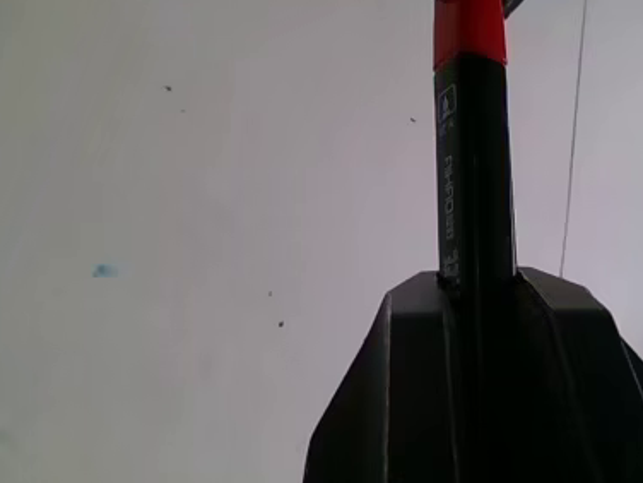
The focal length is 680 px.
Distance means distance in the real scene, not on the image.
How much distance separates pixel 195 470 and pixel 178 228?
2.35 inches

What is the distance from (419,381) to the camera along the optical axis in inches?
2.57

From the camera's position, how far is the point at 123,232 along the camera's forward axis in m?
0.162

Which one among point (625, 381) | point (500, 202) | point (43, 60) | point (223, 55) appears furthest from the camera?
point (223, 55)

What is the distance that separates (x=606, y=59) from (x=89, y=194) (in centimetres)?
27.8

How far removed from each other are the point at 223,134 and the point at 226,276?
38 mm

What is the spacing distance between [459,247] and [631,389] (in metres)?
0.032

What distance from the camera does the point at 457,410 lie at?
6.3cm

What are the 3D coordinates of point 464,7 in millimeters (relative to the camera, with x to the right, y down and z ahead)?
(21, -34, 96)

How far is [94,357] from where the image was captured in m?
0.154

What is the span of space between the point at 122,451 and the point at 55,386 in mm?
22

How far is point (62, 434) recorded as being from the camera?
0.147 meters

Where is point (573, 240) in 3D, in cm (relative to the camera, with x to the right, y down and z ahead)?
(11.7, 0.0, 30.6)

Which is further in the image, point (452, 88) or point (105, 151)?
point (105, 151)

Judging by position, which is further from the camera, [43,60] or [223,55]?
[223,55]

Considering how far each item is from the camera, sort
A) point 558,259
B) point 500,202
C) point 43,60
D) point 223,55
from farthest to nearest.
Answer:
point 558,259 > point 223,55 > point 43,60 > point 500,202

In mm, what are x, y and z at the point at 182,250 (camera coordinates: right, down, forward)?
(-35, 2, 172)

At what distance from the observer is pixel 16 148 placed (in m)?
0.148

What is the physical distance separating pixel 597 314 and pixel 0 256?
4.73 inches

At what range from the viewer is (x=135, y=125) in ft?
0.549

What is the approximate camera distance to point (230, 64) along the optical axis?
18.8cm

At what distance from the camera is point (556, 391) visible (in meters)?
0.063

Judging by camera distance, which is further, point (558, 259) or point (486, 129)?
point (558, 259)
